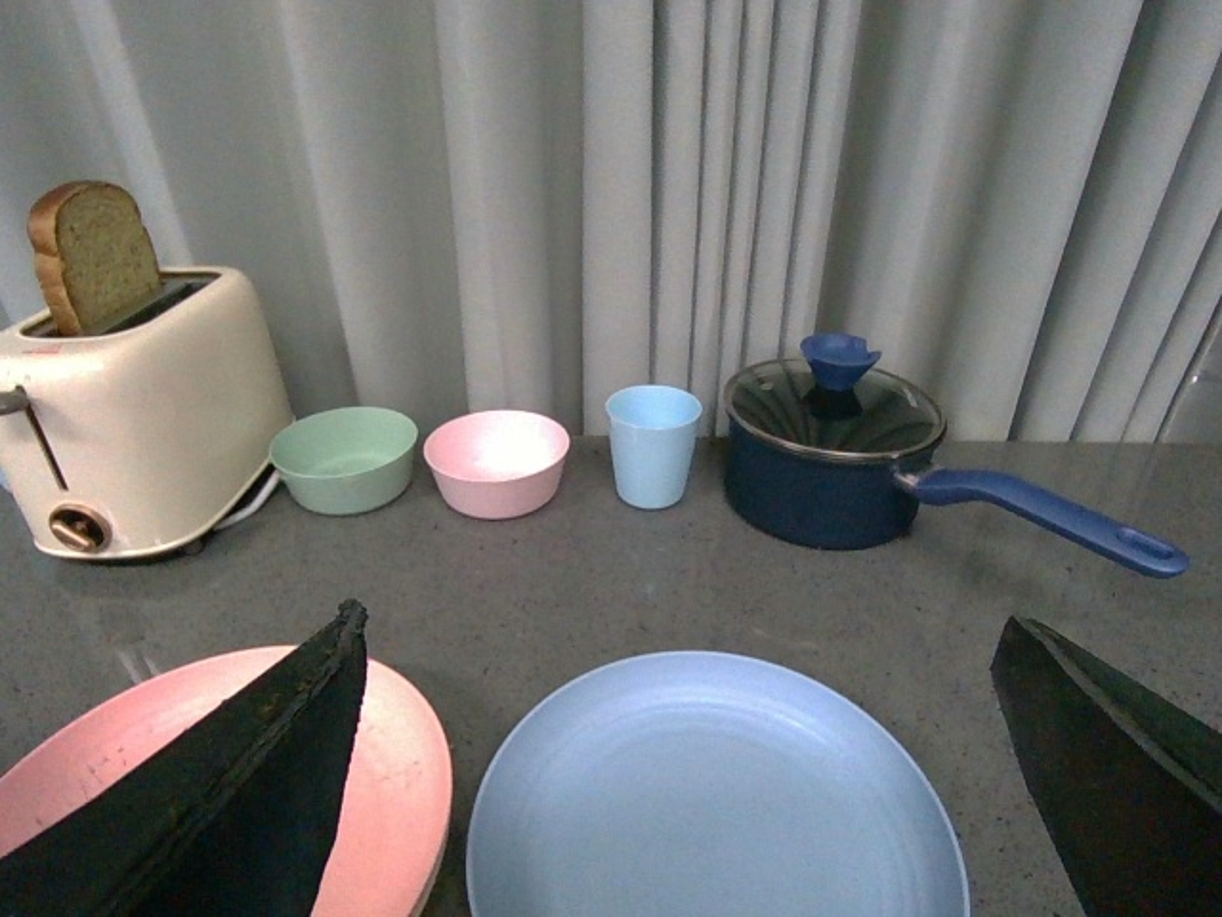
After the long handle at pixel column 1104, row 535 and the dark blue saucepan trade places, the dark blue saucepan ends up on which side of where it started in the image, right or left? right
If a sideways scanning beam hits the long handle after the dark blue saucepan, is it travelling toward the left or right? right
